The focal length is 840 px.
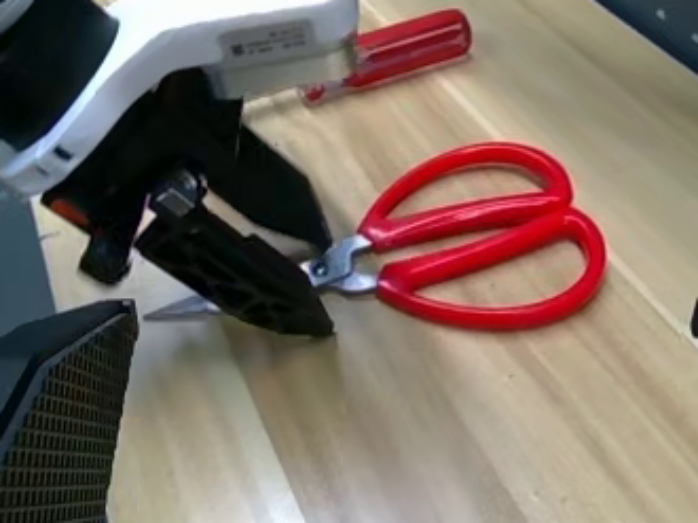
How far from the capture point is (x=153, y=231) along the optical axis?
9.58 inches

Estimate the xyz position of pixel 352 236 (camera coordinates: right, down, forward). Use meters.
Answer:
(0.001, -0.010, 0.315)

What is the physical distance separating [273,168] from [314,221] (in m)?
0.03

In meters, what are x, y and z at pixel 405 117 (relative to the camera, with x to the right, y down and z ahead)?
(0.025, -0.064, 0.368)

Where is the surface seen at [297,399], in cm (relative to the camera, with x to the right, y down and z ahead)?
(-1.7, 4.5, 27.3)

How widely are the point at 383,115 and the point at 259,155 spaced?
0.340 ft

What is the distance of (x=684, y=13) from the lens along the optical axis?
1.198 ft

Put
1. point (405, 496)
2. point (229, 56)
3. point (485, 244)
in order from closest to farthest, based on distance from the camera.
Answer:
point (229, 56) < point (405, 496) < point (485, 244)

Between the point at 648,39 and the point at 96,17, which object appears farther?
the point at 648,39

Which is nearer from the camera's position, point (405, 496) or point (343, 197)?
point (405, 496)

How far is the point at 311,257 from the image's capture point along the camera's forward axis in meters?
0.31

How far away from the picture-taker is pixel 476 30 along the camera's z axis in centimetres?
41.0

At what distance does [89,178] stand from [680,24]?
10.72 inches

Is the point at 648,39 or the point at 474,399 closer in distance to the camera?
the point at 474,399

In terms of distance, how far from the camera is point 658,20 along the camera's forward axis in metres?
0.38

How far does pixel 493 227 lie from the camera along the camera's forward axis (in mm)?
317

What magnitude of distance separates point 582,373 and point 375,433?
6.9 cm

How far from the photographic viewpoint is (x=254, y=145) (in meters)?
0.28

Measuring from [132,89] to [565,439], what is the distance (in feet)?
0.53

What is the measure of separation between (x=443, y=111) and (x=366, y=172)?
2.01 inches

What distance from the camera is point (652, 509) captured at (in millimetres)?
235

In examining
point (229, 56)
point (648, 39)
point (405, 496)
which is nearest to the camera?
point (229, 56)

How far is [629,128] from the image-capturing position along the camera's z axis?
1.138 ft
